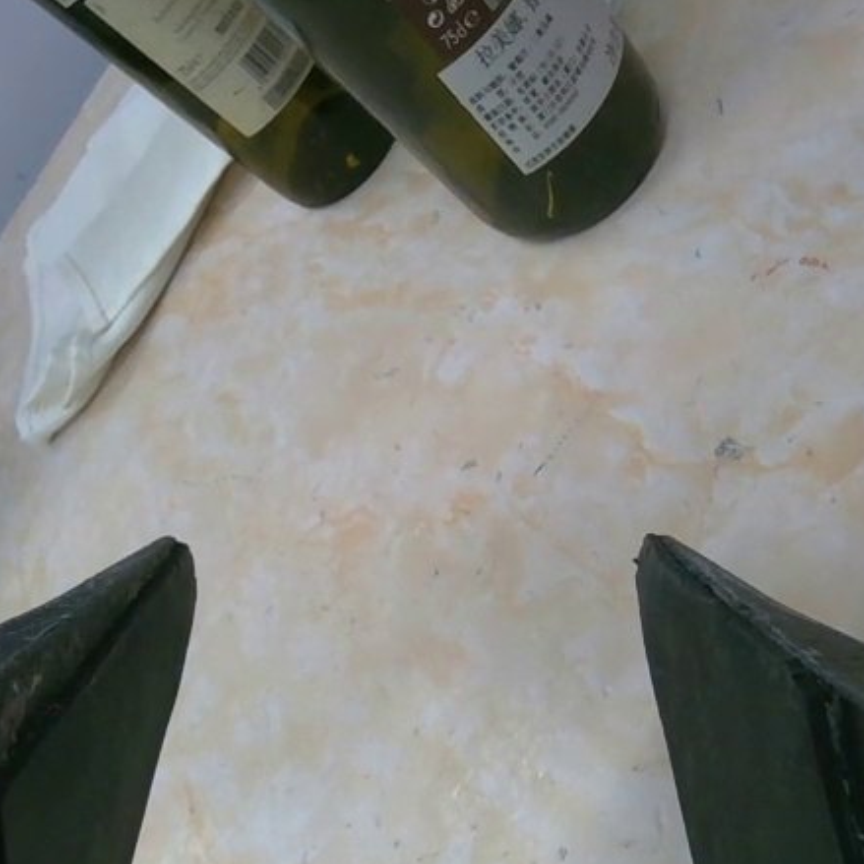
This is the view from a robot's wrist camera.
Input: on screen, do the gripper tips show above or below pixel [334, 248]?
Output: Below.
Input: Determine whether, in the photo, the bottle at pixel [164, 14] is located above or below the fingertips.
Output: Above.
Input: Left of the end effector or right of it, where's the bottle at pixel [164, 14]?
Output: Left.
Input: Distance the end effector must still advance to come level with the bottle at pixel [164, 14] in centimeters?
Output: About 23.3 centimetres.
